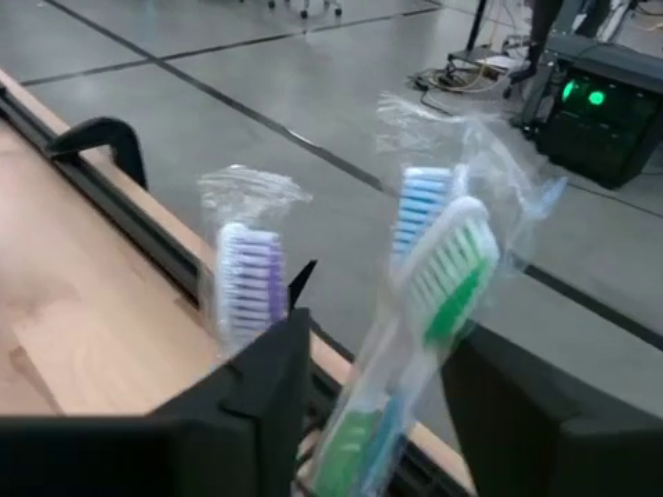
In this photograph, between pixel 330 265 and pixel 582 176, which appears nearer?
pixel 330 265

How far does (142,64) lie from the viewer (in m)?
2.816

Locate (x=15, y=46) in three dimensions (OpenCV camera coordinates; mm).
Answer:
(-1980, -1269, 2790)

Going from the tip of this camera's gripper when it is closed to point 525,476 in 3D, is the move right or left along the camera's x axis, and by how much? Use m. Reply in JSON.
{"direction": "right", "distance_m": 0.018}

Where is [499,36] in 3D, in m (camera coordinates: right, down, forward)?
(1.308, -1.653, 3.480)

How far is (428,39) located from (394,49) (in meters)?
0.479

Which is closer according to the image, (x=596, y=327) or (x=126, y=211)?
(x=126, y=211)

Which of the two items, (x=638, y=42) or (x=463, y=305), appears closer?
(x=463, y=305)

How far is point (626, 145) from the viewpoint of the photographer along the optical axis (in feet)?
7.006

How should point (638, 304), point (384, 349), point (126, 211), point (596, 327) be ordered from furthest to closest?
point (638, 304) > point (596, 327) > point (126, 211) > point (384, 349)

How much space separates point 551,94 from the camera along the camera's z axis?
2.511 meters

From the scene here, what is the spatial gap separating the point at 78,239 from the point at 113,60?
296.4 cm

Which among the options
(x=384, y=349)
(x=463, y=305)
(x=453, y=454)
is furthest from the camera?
(x=453, y=454)

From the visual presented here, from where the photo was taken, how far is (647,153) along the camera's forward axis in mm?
2166

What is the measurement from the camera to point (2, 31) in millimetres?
2966

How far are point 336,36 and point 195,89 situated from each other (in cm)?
155.9

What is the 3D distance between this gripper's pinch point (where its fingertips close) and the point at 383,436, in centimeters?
4.0

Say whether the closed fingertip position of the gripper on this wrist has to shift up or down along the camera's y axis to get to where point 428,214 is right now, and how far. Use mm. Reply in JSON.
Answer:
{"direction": "up", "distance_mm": 26}

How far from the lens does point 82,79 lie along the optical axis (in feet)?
8.325

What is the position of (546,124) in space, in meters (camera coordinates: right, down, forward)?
(1.139, -0.656, 2.369)

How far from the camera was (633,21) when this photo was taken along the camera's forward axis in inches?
99.81

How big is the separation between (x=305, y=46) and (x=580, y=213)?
2332mm

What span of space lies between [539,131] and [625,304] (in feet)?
3.871

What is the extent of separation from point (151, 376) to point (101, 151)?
25.7cm

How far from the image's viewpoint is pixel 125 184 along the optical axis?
1.285 feet

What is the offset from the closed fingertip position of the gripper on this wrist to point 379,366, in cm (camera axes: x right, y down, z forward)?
(0.2, 1.1, 0.4)

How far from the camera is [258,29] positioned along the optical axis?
3.573 m
